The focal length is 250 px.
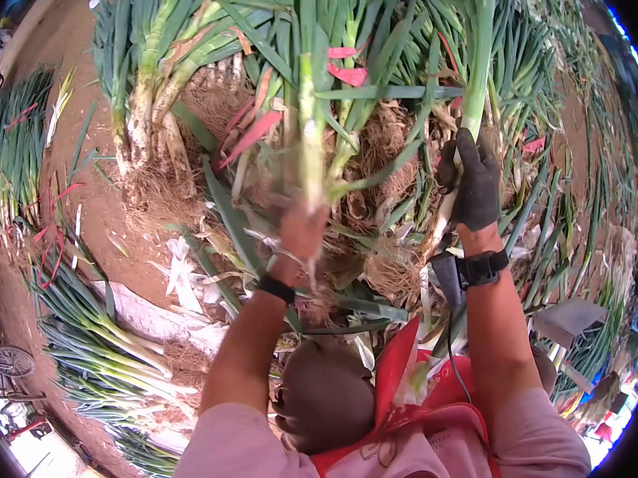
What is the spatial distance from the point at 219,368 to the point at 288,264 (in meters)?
0.18

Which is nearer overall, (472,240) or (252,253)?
(472,240)

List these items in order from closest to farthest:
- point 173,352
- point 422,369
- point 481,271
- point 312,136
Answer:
point 481,271 → point 312,136 → point 422,369 → point 173,352

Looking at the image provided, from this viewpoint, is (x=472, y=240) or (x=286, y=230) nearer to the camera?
(x=472, y=240)

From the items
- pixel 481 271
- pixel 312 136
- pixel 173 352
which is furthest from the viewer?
pixel 173 352

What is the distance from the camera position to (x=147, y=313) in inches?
25.09

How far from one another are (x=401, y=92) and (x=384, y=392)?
0.53 meters

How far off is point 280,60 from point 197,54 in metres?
0.17

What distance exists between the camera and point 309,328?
46.3 cm

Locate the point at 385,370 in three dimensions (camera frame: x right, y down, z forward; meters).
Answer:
(0.079, 0.153, 0.250)

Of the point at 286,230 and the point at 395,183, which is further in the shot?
the point at 395,183

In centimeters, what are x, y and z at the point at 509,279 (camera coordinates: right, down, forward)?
(22.7, 5.0, 22.4)

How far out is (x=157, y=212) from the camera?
14.35 inches

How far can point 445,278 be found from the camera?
28.1 centimetres

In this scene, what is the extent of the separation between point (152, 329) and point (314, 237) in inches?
26.82

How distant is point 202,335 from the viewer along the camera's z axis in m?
0.63

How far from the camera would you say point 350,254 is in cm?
56.1

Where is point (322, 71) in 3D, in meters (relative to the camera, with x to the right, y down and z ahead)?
(0.011, -0.309, 0.379)

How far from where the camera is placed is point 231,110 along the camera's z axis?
46.1 cm

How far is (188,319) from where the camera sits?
2.093 ft

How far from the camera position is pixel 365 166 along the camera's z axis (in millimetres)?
475

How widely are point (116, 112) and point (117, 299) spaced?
2.155 feet

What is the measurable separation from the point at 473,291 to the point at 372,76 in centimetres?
43.9
